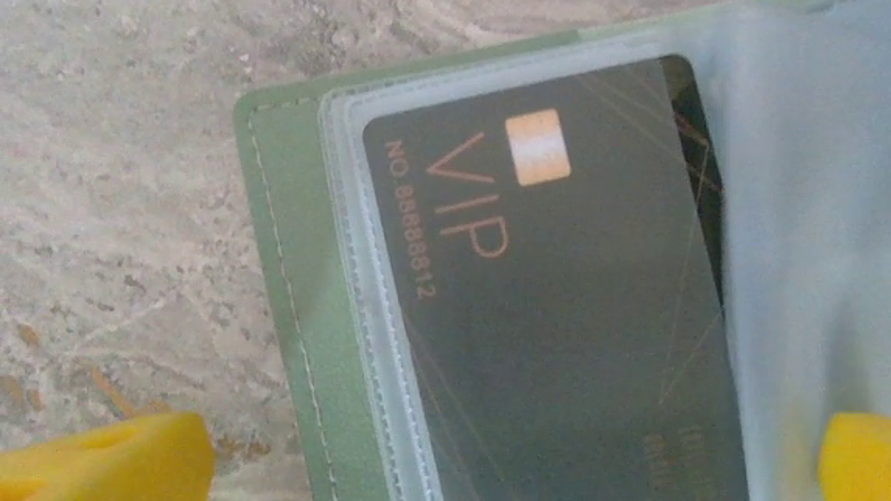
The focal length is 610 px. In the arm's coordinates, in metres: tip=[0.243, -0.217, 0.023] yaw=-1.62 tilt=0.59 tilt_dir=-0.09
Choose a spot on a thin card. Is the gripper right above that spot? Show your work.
Thin card: pixel (551, 268)
Spot straight below the gripper: (513, 448)
Gap right in the picture ~ 0.006 m
Gap up in the picture ~ 0.027 m
Picture right, in the arm's axes = (cos(yaw), sin(yaw)) = (cos(-1.62), sin(-1.62)) = (-0.049, -0.999)
Picture up, in the arm's axes = (-sin(yaw), cos(yaw)) = (0.999, -0.049)
Move = gap right * picture right + gap up * picture up = 0.006 * (-0.049, -0.999) + 0.027 * (0.999, -0.049) = (0.027, -0.007) m
Target = tip + move = (0.243, -0.217) + (0.027, -0.007) = (0.270, -0.224) m
Length of the move = sqrt(0.027**2 + (-0.007)**2) = 0.028 m
Lined up (within 0.02 m)? 0.028 >= 0.02, so no
